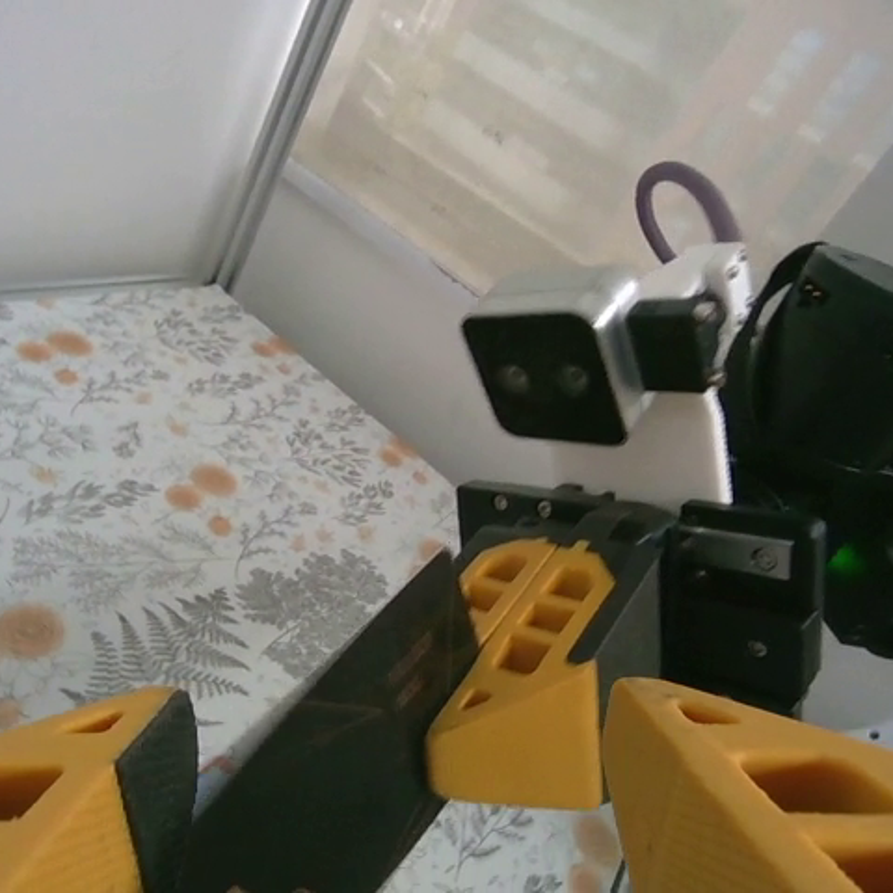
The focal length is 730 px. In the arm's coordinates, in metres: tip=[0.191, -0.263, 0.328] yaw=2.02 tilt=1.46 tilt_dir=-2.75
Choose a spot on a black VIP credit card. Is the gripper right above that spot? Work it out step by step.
Black VIP credit card: pixel (326, 808)
Going straight down, the gripper lands at: (279, 878)
Offset right in the image ≈ 0.007 m
Offset up in the image ≈ 0.013 m
Image right, in the arm's axes = (cos(yaw), sin(yaw)) = (cos(2.02), sin(2.02)) = (-0.434, 0.901)
Image up, in the arm's axes = (-sin(yaw), cos(yaw)) = (-0.901, -0.434)
Move = offset right × image right + offset up × image up = 0.007 × (-0.434, 0.901) + 0.013 × (-0.901, -0.434) = (-0.015, 0.001) m
Target = tip + move = (0.191, -0.263) + (-0.015, 0.001) = (0.176, -0.262) m
Distance to move = √((-0.015)² + 0.001²) = 0.015 m
Lined up (within 0.02 m)? 0.015 < 0.02, so yes
